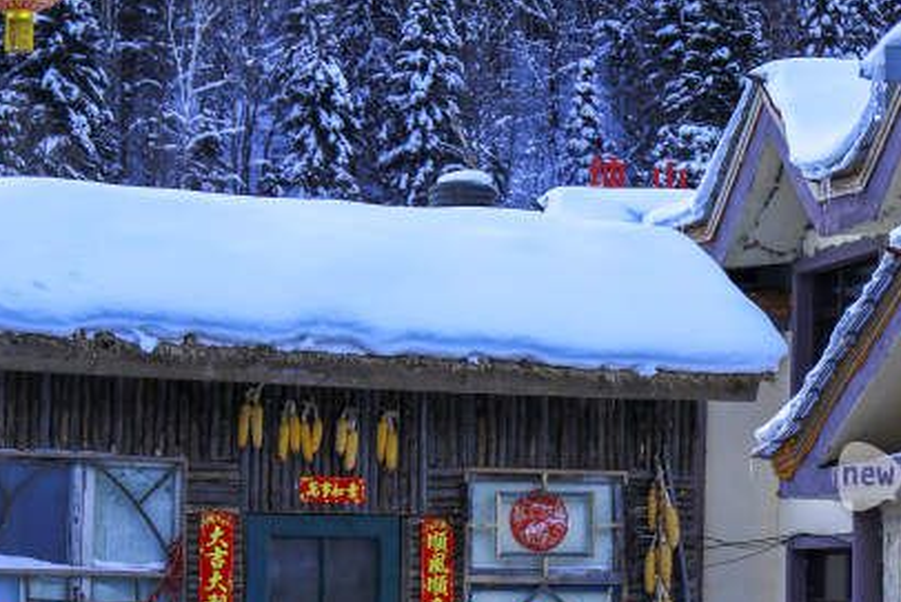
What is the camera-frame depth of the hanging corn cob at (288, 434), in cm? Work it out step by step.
Edges: (286, 401), (286, 460)
Actual span parallel to the image plane: about 37.3 cm
Span in pixels = 460 - 401 = 59 px
Focal length: about 1880 px
Depth = focal length * actual span / span in pixels = 1880 * 37.3 / 59 = 1188.5 cm
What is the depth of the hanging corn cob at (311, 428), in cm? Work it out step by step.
Edges: (311, 402), (311, 461)
Actual span parallel to the image plane: about 37.0 cm
Span in pixels = 461 - 402 = 59 px
Depth = focal length * actual span / span in pixels = 1880 * 37.0 / 59 = 1179.0 cm
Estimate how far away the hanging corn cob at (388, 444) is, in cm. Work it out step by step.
Edges: (388, 408), (387, 470)
Actual span parallel to the image plane: about 39.0 cm
Span in pixels = sqrt((388 - 387)^2 + (470 - 408)^2) = 62 px
Depth = focal length * actual span / span in pixels = 1880 * 39.0 / 62 = 1182.6 cm
